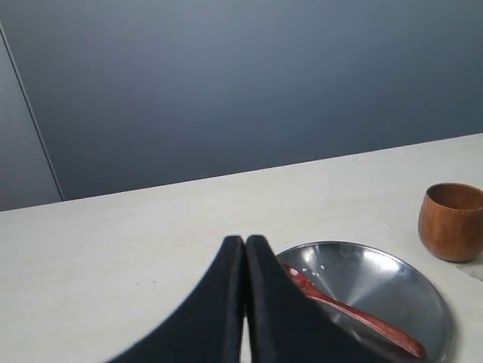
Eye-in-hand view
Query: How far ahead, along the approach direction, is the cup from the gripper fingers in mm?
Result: 271mm
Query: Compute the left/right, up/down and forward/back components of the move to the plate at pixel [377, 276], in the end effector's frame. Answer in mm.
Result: 158mm to the right, 202mm down, 261mm forward
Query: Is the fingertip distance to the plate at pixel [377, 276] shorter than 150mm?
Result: no
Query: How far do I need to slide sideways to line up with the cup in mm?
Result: 236mm to the right
